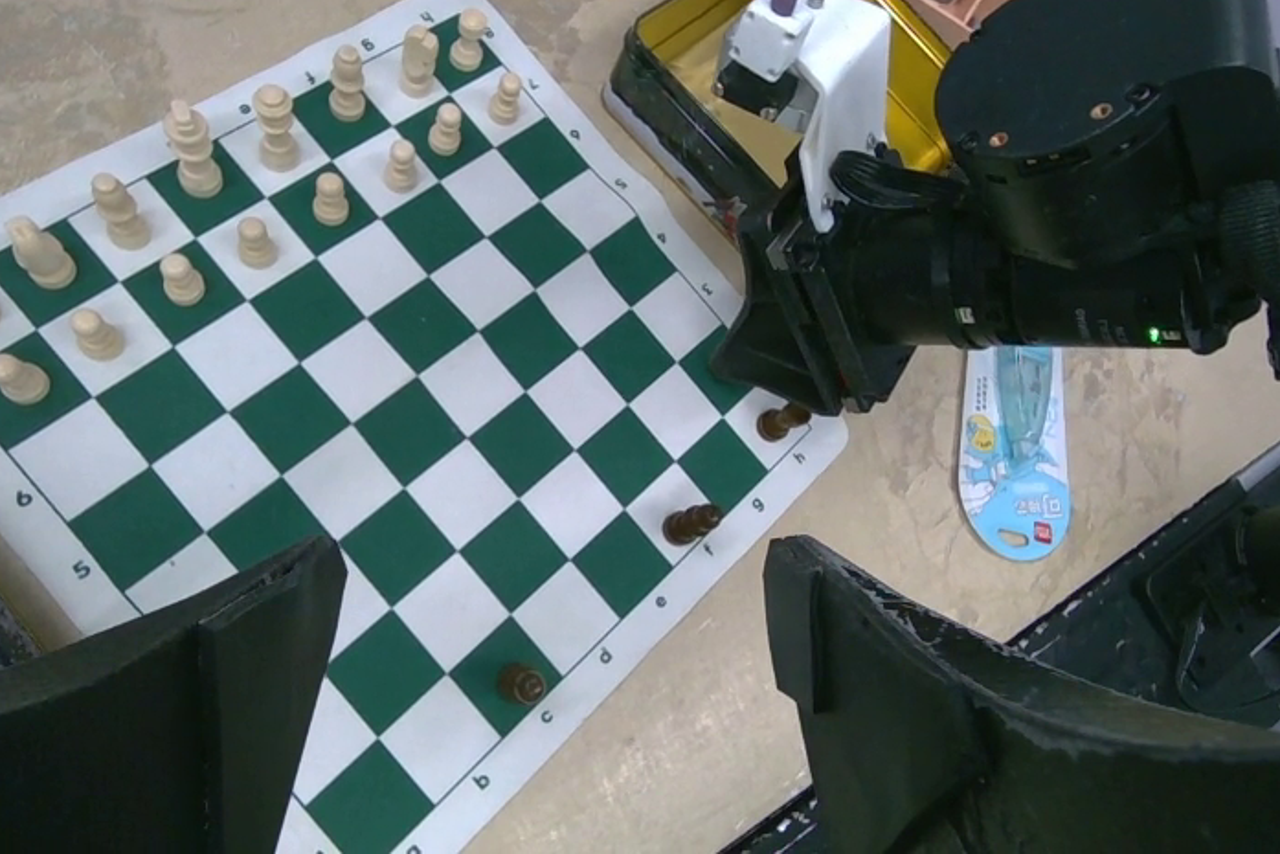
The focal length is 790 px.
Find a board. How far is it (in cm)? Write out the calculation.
Pixel: (434, 393)
Endpoints: (132, 134), (609, 693)
Size in the image = √((609 − 132)² + (693 − 134)²) = 735 px
Real size ≈ 33.5 cm
Distance from the camera = focal length × real size / size in the image = 790 × 33.5 / 735 = 36.0 cm
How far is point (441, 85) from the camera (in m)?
0.412
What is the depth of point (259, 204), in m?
0.367
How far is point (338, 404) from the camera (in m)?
0.354
